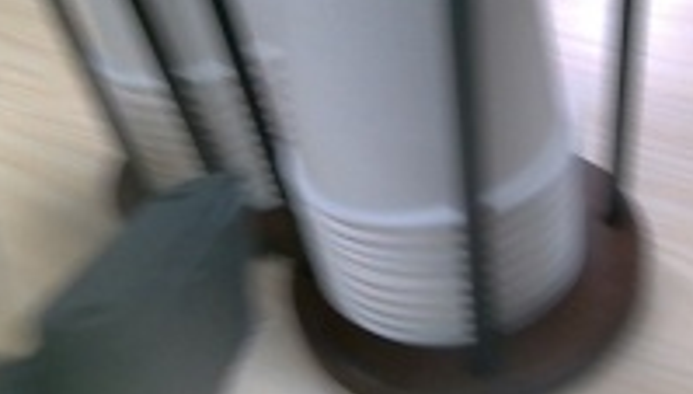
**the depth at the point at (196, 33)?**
The distance from the camera to the point at (196, 33) comes out to 22.2 centimeters.

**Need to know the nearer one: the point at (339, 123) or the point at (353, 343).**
Of the point at (339, 123) and the point at (353, 343), the one in front from the camera's view is the point at (339, 123).

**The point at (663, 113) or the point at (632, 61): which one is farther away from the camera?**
Between the point at (663, 113) and the point at (632, 61), the one lying at greater depth is the point at (663, 113).

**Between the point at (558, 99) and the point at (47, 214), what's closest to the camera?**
For the point at (558, 99) versus the point at (47, 214), closer to the camera is the point at (558, 99).

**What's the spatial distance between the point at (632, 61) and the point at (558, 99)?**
The actual distance between the point at (632, 61) and the point at (558, 99) is close to 2.8 centimeters.

